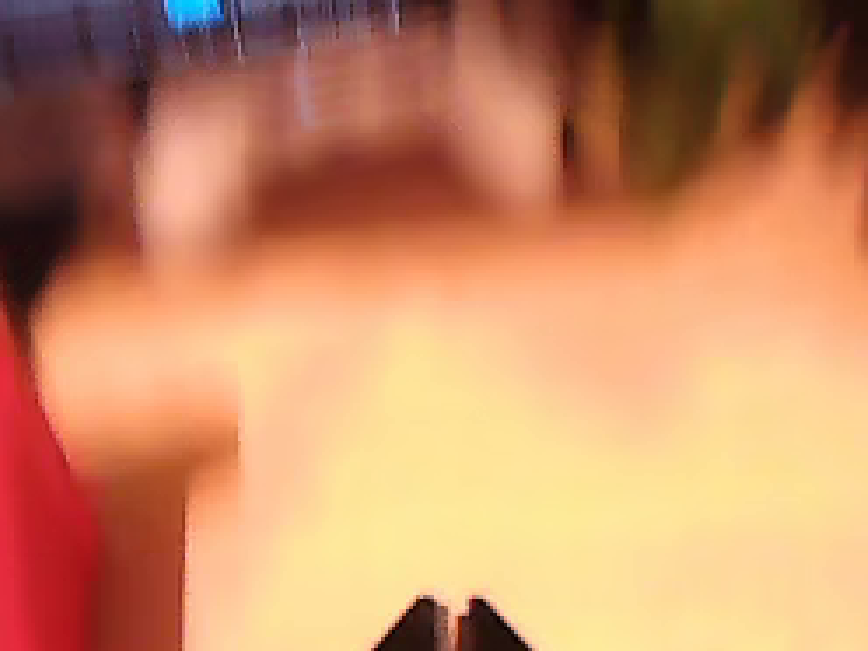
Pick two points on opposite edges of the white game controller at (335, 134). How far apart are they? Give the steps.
Real size ≈ 15.1 cm
Edges: (139, 162), (562, 102)
Size in the image = sqrt((562 - 139)^2 + (162 - 102)^2) = 427 px
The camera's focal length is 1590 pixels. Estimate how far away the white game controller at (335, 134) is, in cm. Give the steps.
Distance = focal length * real size / size in the image = 1590 * 15.1 / 427 = 56.2 cm
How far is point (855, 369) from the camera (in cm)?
43.8
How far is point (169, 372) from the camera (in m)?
0.511
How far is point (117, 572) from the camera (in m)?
0.445
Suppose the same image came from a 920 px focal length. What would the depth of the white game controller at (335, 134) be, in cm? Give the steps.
Distance = focal length * real size / size in the image = 920 * 15.1 / 427 = 32.5 cm
